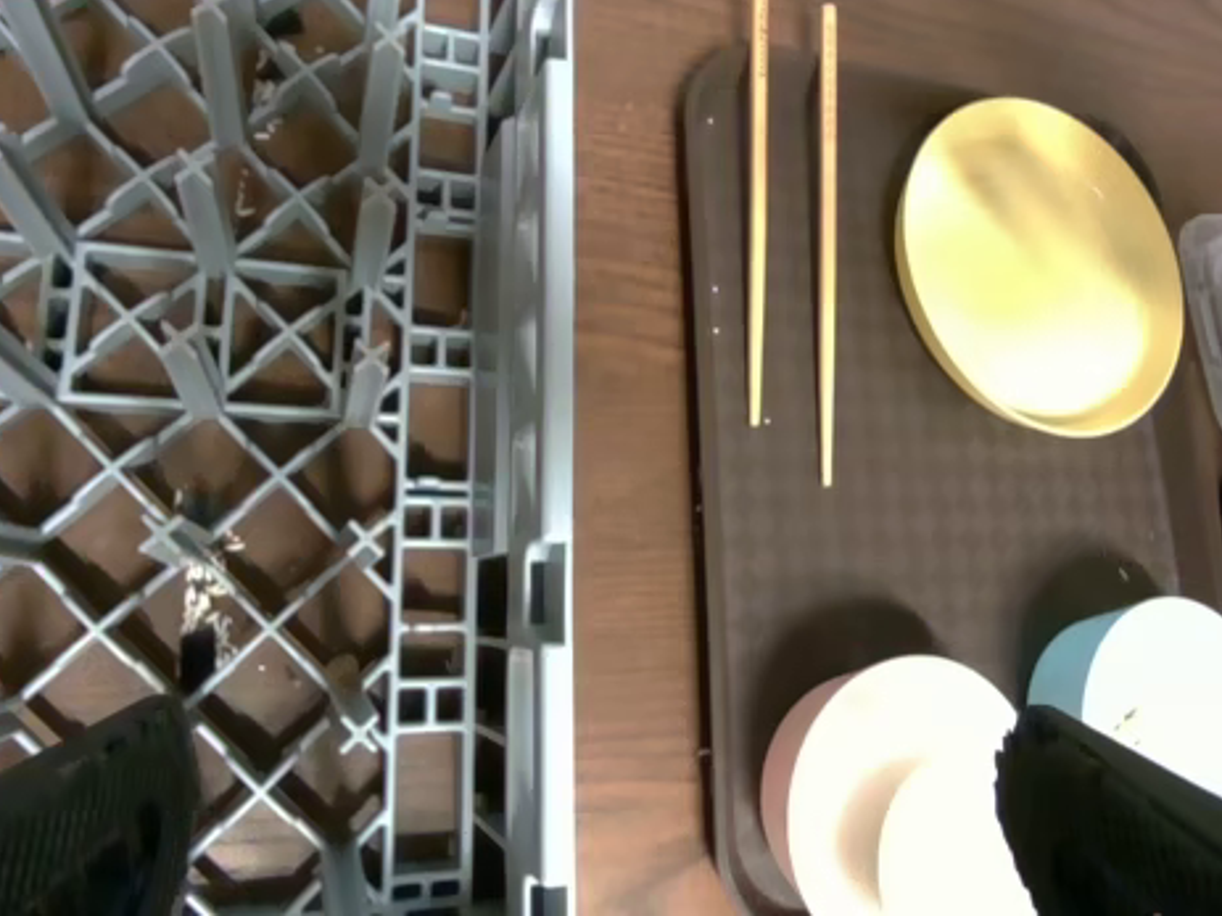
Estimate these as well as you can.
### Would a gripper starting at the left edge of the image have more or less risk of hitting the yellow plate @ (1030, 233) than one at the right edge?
less

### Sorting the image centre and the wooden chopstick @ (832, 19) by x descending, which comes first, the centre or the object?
the object

